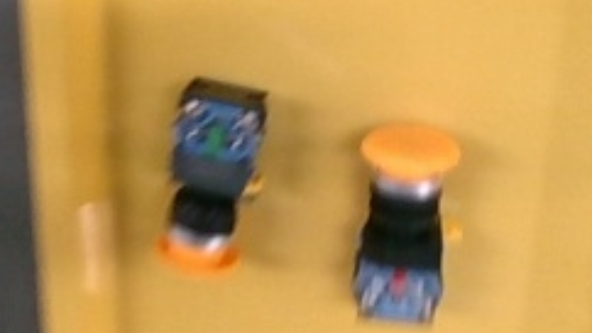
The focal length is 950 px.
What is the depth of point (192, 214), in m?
0.393
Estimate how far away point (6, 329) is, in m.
0.476
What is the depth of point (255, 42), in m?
0.399
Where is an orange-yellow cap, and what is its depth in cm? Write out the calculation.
Location: (402, 150)
Opposite edges: (363, 154), (458, 154)
Apparent size = 458 - 363 = 95 px
Physical size ~ 3.8 cm
Depth = focal length * physical size / apparent size = 950 * 3.8 / 95 = 38.0 cm
